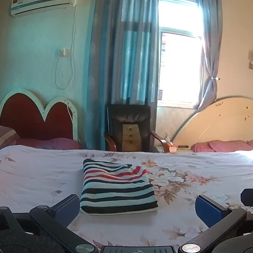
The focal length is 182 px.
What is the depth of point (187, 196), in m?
0.61
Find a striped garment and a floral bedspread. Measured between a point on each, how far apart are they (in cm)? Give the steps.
Striped garment: pixel (117, 188), depth ≈ 54.9 cm
Floral bedspread: pixel (17, 179), depth ≈ 61.9 cm
Offset across the image ≈ 43.5 cm
Depth offset = 61.9 − 54.9 = 7.0 cm
Straight-line distance = √(offset across the image² + depth offset²) = √(43.5² + 7.0²) = 44.1 cm
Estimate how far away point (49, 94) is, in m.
1.78
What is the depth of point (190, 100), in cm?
207.9
